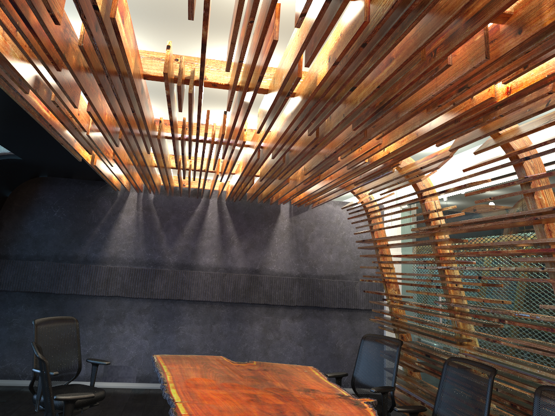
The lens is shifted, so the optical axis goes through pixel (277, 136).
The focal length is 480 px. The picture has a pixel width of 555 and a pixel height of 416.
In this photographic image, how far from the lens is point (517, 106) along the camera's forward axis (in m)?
2.98

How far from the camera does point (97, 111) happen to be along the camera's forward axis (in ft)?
11.7

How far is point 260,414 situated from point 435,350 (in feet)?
8.29

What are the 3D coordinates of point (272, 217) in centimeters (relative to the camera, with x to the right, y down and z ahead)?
(-9, 139, 816)

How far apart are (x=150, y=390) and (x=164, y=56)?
579 centimetres

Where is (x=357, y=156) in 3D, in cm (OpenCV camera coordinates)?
(76, 18, 450)

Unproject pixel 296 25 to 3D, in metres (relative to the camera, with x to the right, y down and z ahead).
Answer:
(0.08, -0.50, 2.14)

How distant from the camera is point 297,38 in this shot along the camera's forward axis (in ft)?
8.14

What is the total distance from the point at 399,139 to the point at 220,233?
4.83 meters

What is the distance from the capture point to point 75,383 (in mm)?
7006

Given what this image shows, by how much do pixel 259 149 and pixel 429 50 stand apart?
2.60 meters

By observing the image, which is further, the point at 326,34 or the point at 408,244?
the point at 408,244

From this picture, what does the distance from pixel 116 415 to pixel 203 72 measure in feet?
16.8

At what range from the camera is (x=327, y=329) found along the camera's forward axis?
7.85m

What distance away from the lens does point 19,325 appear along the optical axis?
7079 mm

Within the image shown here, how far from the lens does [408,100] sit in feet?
10.4

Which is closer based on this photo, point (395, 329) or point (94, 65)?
point (94, 65)

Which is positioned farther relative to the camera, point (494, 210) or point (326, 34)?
point (494, 210)

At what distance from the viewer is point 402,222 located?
8404 mm

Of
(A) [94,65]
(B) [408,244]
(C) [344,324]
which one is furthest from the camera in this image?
(C) [344,324]

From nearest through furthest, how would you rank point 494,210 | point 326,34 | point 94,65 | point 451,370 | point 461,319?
point 326,34, point 94,65, point 451,370, point 461,319, point 494,210

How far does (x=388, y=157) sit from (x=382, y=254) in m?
2.13

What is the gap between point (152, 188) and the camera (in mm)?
7239
